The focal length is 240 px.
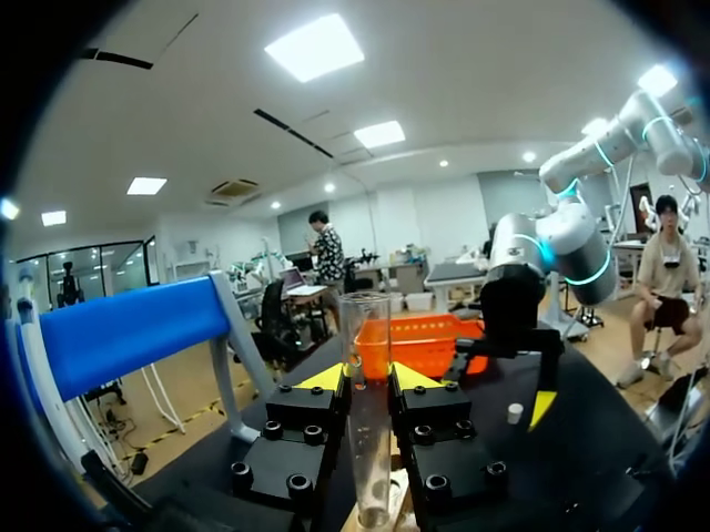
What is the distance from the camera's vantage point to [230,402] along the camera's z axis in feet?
0.916

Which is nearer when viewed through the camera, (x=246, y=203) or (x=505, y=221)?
(x=505, y=221)

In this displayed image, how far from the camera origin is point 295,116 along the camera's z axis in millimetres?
2036

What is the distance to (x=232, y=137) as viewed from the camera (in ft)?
6.658

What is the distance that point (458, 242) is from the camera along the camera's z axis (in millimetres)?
4919

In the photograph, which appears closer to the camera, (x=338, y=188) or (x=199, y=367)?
(x=199, y=367)

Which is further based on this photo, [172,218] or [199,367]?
[172,218]

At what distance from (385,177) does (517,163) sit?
2959mm

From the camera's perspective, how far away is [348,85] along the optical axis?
168.0 cm

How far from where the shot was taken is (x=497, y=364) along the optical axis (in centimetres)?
41.7

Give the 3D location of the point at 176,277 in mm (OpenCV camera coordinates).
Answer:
(-3534, -2, 3338)

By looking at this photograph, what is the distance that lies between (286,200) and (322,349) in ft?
16.211

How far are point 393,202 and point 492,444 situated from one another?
5320mm

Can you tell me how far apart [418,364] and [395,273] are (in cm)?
383.2

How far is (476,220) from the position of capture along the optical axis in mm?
4777

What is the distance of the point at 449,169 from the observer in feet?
14.114

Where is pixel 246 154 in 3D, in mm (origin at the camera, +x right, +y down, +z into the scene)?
(-1604, -1647, 2539)
